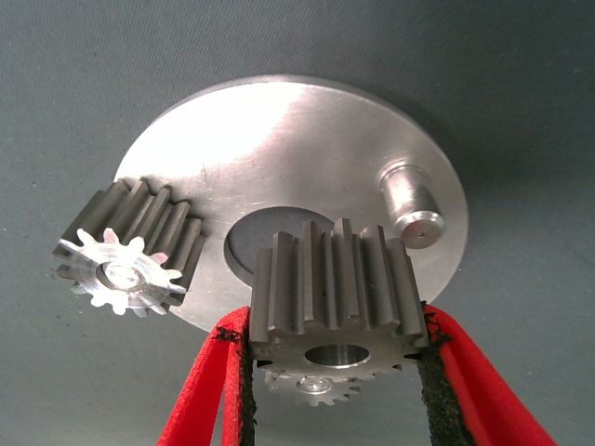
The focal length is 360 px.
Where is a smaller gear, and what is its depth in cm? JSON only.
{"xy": [336, 293], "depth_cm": 7.7}
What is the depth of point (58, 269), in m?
0.11
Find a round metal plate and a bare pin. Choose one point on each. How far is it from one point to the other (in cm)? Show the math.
Round metal plate: at (280, 149), depth ≈ 11.4 cm
Bare pin: at (414, 207), depth ≈ 10.1 cm
Gap in the image plane ≈ 4.3 cm
Depth gap = 11.4 - 10.1 = 1.3 cm
Total distance = √(gap in the image plane² + depth gap²) = √(4.3² + 1.3²) = 4.5 cm
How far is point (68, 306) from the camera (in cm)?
17.9
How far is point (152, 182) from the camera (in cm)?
12.1
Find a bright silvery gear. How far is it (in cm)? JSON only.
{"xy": [125, 255], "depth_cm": 10.6}
